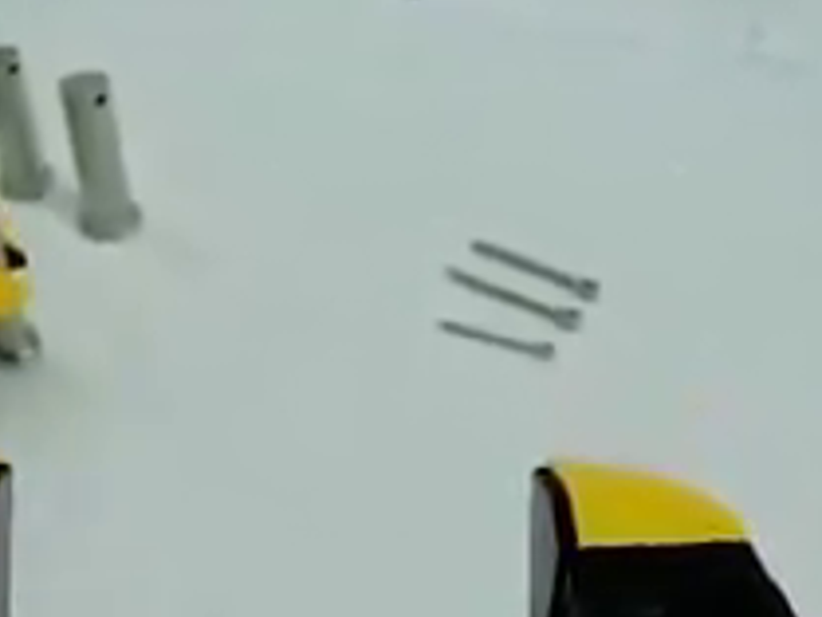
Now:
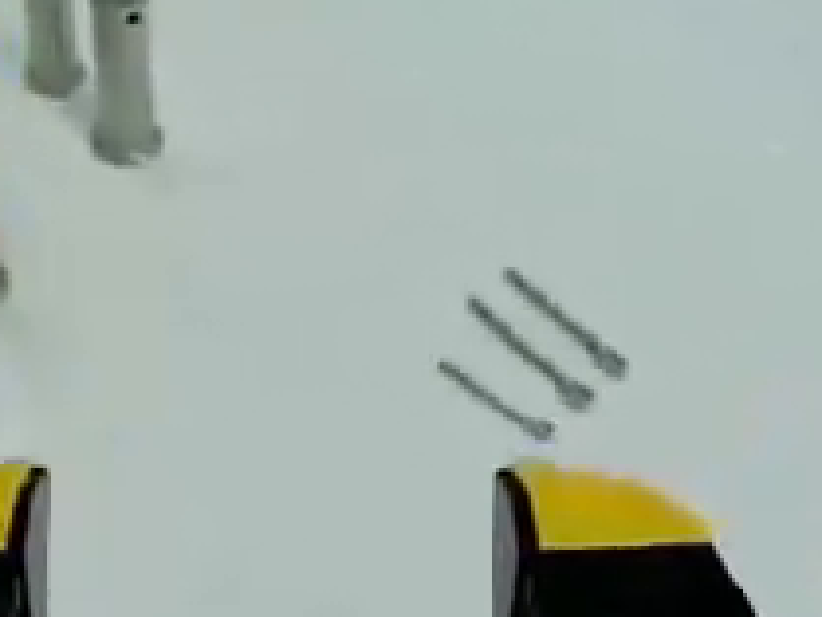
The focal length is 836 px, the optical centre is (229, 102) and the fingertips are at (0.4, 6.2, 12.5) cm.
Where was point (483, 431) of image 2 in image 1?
[483, 366]
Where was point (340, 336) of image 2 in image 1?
[343, 324]
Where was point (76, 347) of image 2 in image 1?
[113, 386]
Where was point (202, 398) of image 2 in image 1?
[238, 400]
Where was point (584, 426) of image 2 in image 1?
[575, 343]
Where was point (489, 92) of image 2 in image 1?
[413, 112]
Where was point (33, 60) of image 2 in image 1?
[4, 174]
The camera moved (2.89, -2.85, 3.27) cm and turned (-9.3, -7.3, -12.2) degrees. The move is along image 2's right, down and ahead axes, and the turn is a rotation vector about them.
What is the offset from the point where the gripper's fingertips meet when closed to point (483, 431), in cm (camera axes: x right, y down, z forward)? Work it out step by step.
In image 1: (483, 366)
Lens distortion: large, but it mostly cancels out here
Corrected for the turn = (483, 366) rotated by (9.3, 7.3, 12.2) degrees = (542, 290)
Disparity in y = 290 - 431 = -141 px
Pixels from centre = 290 - 102 = 188 px
Depth = (focal length * move down - pixels from centre * move ahead) / disparity = (836 * (-2.85) - 188 * 3.27) / (-141) = (-2382.6 - 614.76) / (-141) = -2997.36 / (-141) = 21.3 cm
Right of the camera ≈ 7.1 cm
Down from the camera ≈ 9.2 cm
From the fingertips = (right, down, depth) - fingertips = (7.1, 9.2, 21.3) - (0.4, 6.2, 12.5) = (6.7, 3.0, 8.8) cm
If I closed now, would that point be between the fingertips? no
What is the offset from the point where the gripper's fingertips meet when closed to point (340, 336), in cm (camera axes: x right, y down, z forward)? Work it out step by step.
In image 1: (343, 324)
Lens distortion: small
Corrected for the turn = (343, 324) rotated by (9.3, 7.3, 12.2) degrees = (413, 218)
Disparity in y = 218 - 336 = -118 px
Pixels from centre = 218 - 102 = 116 px
Depth = (focal length * move down - pixels from centre * move ahead) / disparity = (836 * (-2.85) - 116 * 3.27) / (-118) = (-2382.6 - 379.32) / (-118) = -2761.92 / (-118) = 23.4 cm
Right of the camera ≈ 3.2 cm
Down from the camera ≈ 6.8 cm
From the fingertips = (right, down, depth) - fingertips = (3.2, 6.8, 23.4) - (0.4, 6.2, 12.5) = (2.8, 0.6, 10.9) cm
If I closed now, would that point be between the fingertips? no
